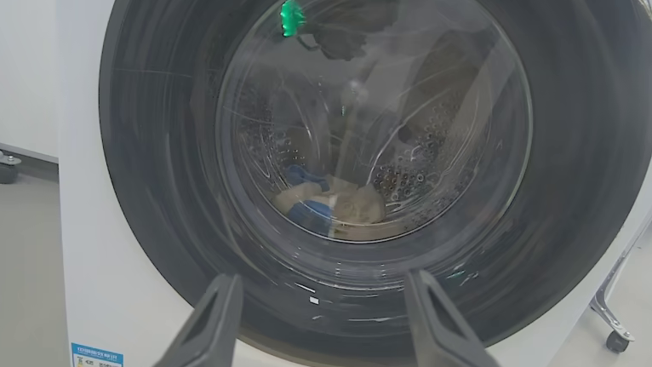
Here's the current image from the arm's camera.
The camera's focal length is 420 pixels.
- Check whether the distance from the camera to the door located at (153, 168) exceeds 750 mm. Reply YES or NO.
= NO
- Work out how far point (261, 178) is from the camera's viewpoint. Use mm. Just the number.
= 370
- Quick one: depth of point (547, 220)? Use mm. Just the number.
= 379
